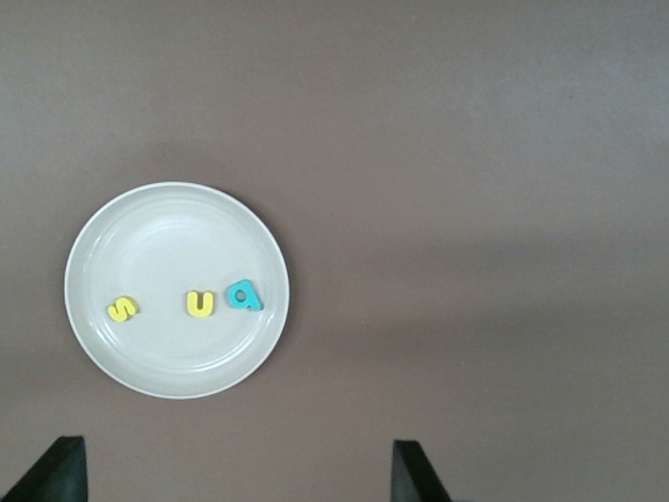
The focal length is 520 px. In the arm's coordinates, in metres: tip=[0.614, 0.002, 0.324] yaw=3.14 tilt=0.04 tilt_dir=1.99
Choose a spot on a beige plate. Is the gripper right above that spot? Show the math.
Beige plate: at (167, 226)
Where the gripper would land: (257, 274)
Gap right in the image ≈ -0.081 m
Gap up in the image ≈ 0.046 m
Image right, in the arm's axes = (cos(yaw), sin(yaw)) = (cos(3.14), sin(3.14)) = (-1.000, 0.002)
Image up, in the arm's axes = (-sin(yaw), cos(yaw)) = (-0.002, -1.000)
Move = gap right * image right + gap up * image up = -0.081 * (-1.000, 0.002) + 0.046 * (-0.002, -1.000) = (0.081, -0.046) m
Goal = tip + move = (0.614, 0.002) + (0.081, -0.046) = (0.695, -0.044) m
Distance to move = sqrt(0.081^2 + (-0.046)^2) = 0.093 m
Lined up (within 0.02 m)? 0.093 >= 0.02, so no
